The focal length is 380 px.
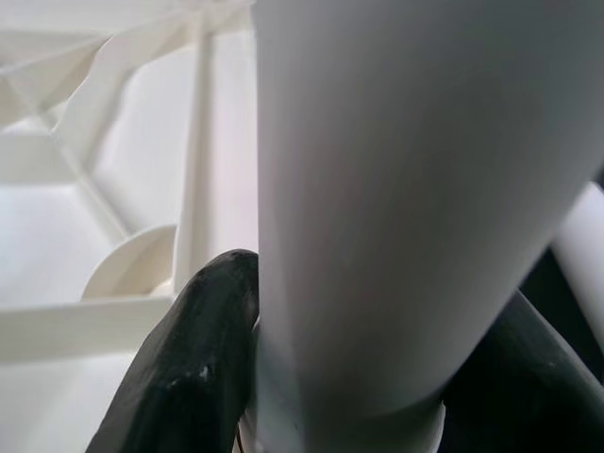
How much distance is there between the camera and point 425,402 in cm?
6.1

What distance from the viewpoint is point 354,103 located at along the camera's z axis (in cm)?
4.5

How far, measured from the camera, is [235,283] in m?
0.07

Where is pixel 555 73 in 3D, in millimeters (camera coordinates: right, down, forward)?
(28, -16, 43)

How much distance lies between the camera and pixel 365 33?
0.04 meters

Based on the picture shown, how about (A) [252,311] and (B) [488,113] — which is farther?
(A) [252,311]

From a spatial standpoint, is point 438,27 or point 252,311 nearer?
point 438,27

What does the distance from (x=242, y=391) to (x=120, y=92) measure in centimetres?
28.0

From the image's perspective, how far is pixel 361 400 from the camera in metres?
0.06

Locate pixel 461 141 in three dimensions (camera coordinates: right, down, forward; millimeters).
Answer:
(19, -9, 45)

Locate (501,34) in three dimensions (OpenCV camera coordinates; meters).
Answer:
(0.021, -0.019, 0.041)

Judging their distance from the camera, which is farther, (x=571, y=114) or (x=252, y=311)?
(x=252, y=311)

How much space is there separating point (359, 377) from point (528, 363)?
25 millimetres

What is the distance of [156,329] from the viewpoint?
0.06 meters

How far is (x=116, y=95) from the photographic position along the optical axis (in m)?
0.28

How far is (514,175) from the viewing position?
1.88 inches

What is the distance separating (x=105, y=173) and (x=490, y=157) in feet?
0.69

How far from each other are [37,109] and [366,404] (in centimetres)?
28.6

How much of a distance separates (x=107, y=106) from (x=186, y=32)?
142mm

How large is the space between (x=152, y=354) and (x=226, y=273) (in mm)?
19

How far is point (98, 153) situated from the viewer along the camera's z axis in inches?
8.78
